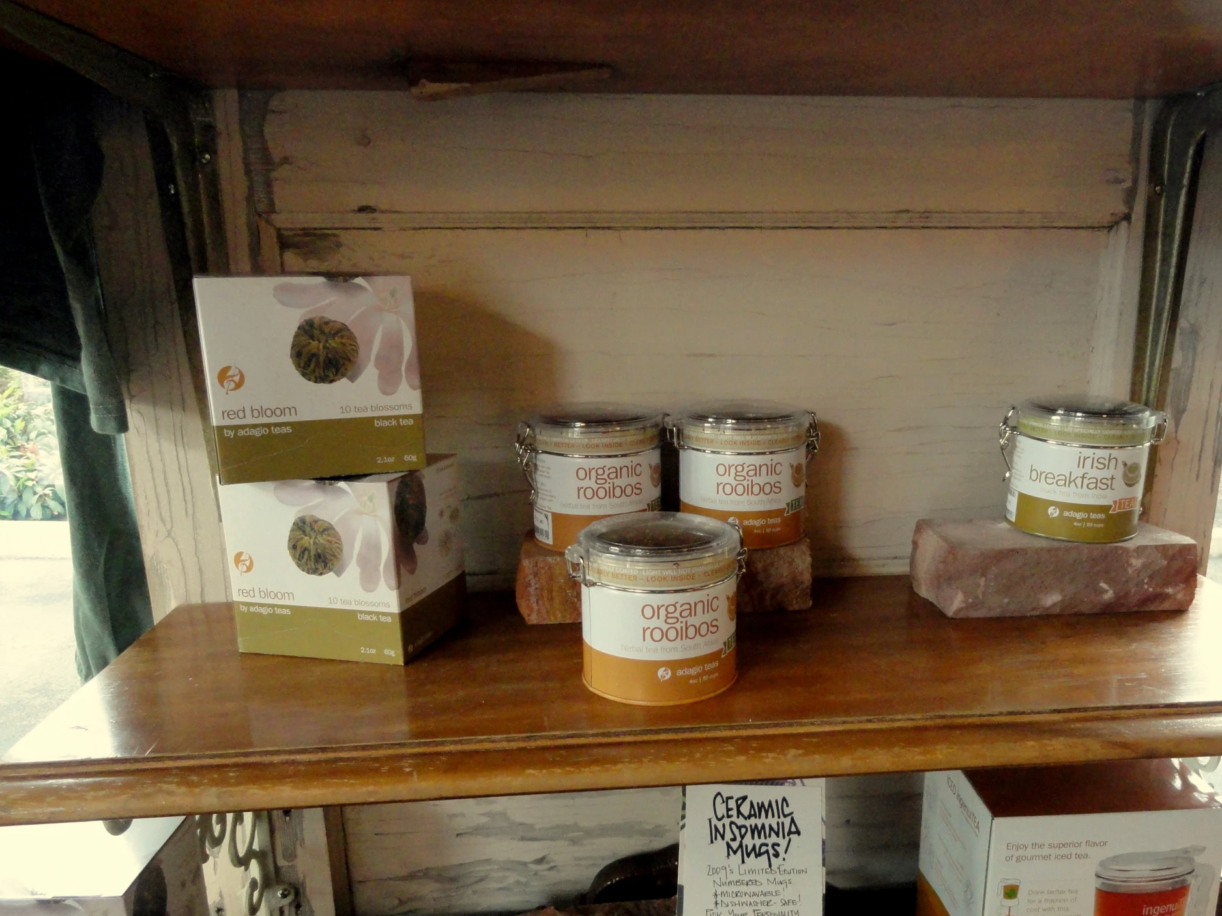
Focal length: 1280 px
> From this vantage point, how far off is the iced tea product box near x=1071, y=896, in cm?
approximately 75.8 cm
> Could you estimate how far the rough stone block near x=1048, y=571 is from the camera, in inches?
approximately 30.4 in
